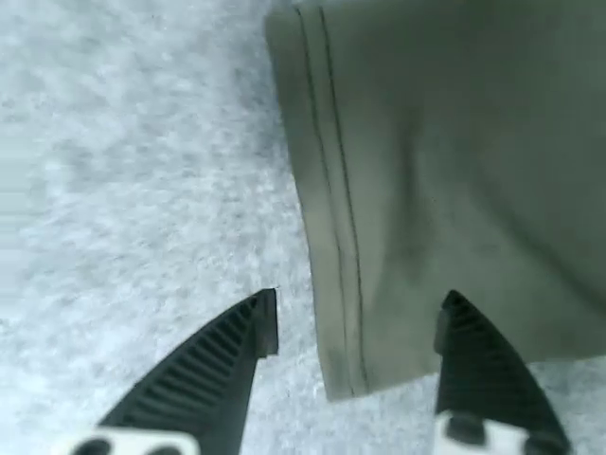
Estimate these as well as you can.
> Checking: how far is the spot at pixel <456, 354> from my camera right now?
99 millimeters
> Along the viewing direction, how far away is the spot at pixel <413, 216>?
175 millimeters
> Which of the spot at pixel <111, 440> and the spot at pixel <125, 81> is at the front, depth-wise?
The spot at pixel <111, 440>
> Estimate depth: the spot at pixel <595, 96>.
159 millimeters
